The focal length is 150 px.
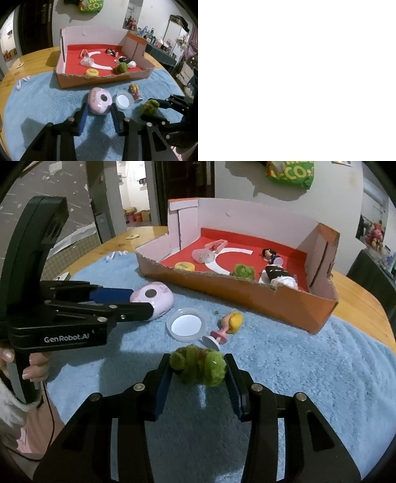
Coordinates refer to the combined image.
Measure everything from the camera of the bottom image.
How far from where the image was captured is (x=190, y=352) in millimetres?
108

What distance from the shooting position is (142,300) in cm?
15.0

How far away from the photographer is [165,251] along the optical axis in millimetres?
262

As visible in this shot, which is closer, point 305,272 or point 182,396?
point 182,396

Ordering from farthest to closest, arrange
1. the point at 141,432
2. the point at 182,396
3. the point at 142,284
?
the point at 142,284 > the point at 182,396 > the point at 141,432

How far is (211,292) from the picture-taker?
0.18 meters

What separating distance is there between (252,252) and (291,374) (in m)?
0.25

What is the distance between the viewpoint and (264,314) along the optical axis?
16.7 cm

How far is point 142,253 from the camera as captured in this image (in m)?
0.21

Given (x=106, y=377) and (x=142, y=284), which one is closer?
(x=106, y=377)

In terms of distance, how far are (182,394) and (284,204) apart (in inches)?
58.48

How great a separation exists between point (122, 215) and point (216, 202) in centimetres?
256.2

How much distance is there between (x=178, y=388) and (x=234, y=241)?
1.035ft

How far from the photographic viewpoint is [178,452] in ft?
0.27

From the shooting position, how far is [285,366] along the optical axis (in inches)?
4.93

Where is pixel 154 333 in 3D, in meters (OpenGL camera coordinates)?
(-0.045, -0.012, -0.159)

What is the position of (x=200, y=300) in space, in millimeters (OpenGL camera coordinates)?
(5, 26, -187)
